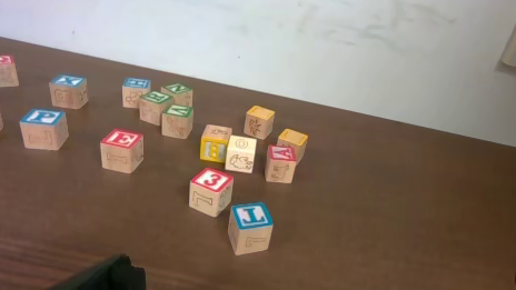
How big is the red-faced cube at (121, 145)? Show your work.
Actual size ≈ 4.3 cm
Endpoints: (121, 129), (121, 171)
Apparent size = 171 - 129 = 42 px
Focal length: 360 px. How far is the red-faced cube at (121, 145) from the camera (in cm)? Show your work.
Depth = focal length × actual size / apparent size = 360 × 4.3 / 42 = 36.9 cm
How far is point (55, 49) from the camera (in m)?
0.577
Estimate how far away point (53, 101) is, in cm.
43.6
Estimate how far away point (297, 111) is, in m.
0.583
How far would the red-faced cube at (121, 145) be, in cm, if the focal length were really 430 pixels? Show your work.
Depth = focal length × actual size / apparent size = 430 × 4.3 / 42 = 44.0 cm
